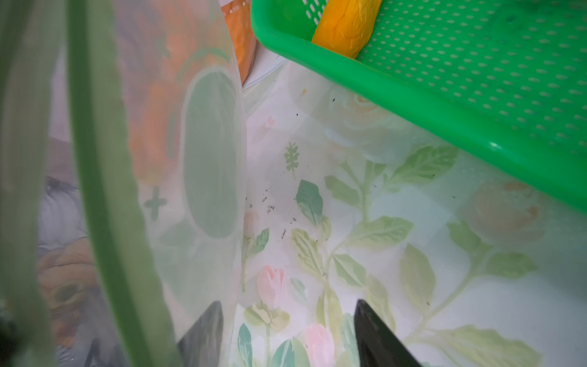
Does the smaller yellow mango at pixel column 343, row 32 lie left or right of the jaws? Right.
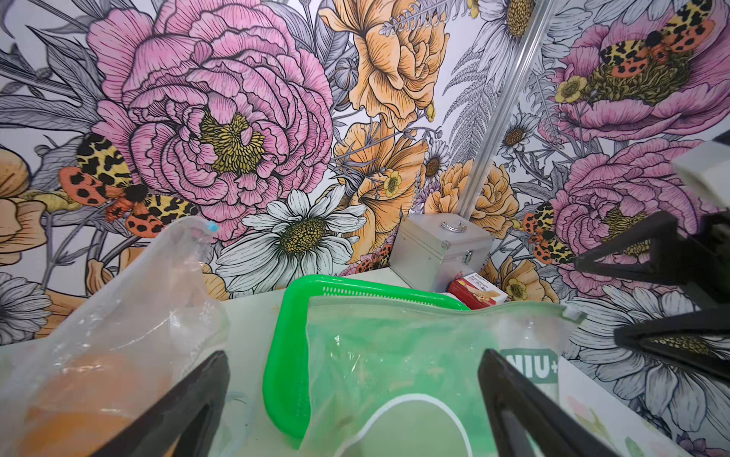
Does the bag at pixel column 130, row 343 lie left or right of the jaws? Left.
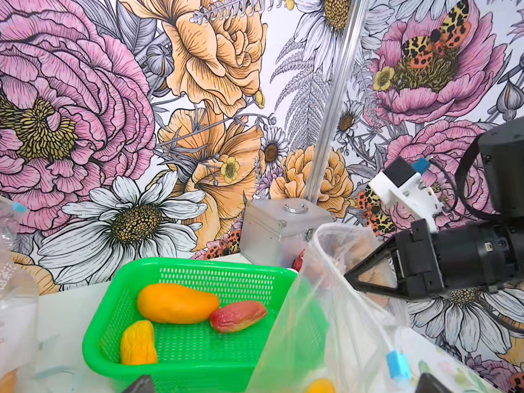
Does the green basket at pixel column 205, row 363 lie left or right of the jaws? Left.
